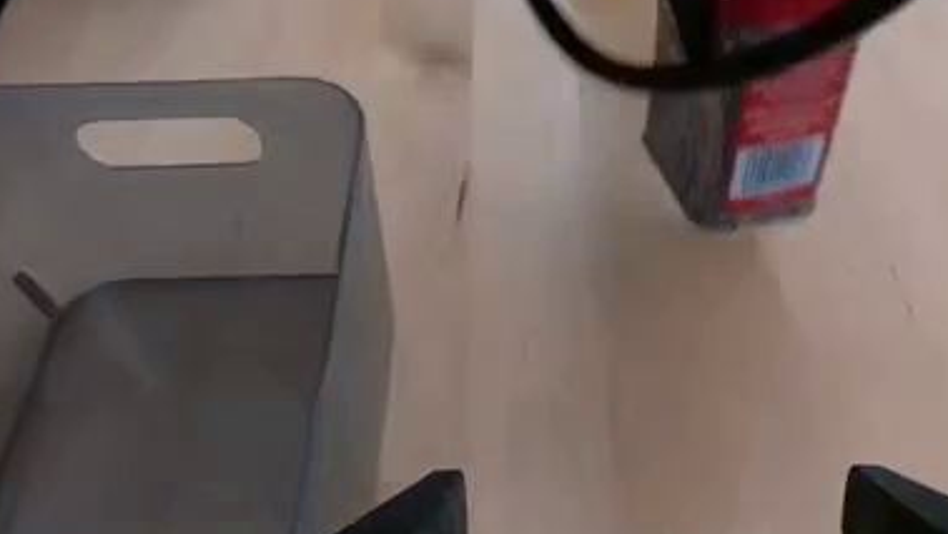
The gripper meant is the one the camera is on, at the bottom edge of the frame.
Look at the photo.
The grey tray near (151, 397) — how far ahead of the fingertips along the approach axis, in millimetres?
160 mm.
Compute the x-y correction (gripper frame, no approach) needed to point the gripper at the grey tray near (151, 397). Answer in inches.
Left: 6.2 in / down: 2.1 in.
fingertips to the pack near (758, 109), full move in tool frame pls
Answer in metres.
Right: 0.041 m / up: 0.043 m / forward: 0.147 m.
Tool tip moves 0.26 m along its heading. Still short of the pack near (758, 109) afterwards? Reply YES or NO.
NO.
